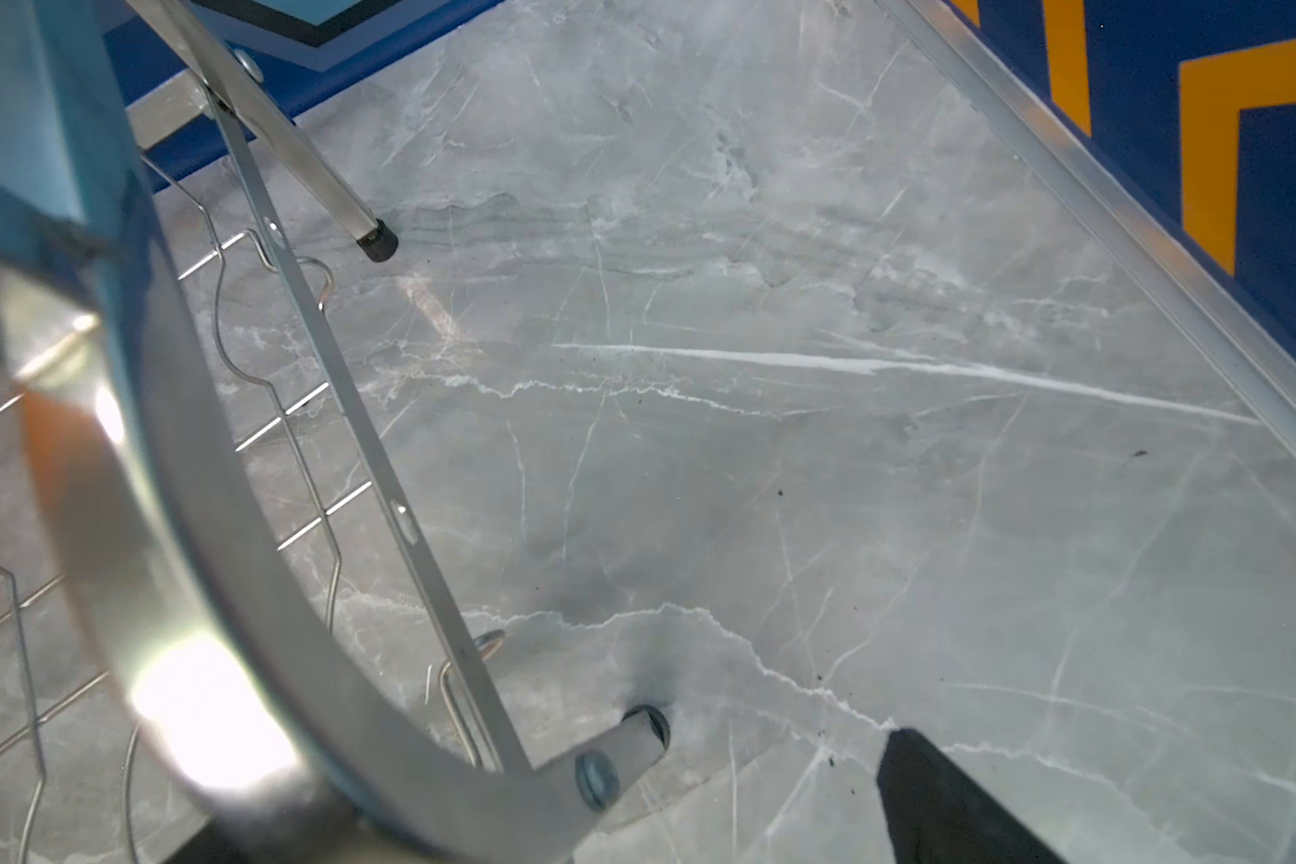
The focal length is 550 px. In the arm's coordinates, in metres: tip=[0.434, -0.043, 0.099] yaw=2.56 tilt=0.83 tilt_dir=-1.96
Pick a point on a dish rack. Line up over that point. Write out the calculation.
Dish rack: pixel (307, 771)
Going straight down, the gripper lands at: (670, 711)
Offset right in the picture ≈ -0.015 m
Offset up in the picture ≈ 0.007 m, ignoring height (the point only appears below the landing spot because of the viewpoint)
Picture right, in the arm's axes = (cos(yaw), sin(yaw)) = (cos(2.56), sin(2.56)) = (-0.836, 0.549)
Picture up, in the arm's axes = (-sin(yaw), cos(yaw)) = (-0.549, -0.836)
Move = offset right × picture right + offset up × picture up = -0.015 × (-0.836, 0.549) + 0.007 × (-0.549, -0.836) = (0.009, -0.014) m
New position = tip + move = (0.434, -0.043) + (0.009, -0.014) = (0.443, -0.057) m
Length of the move = √(0.009² + (-0.014)²) = 0.017 m
Lined up before the move (within 0.02 m)? 0.017 < 0.02, so yes
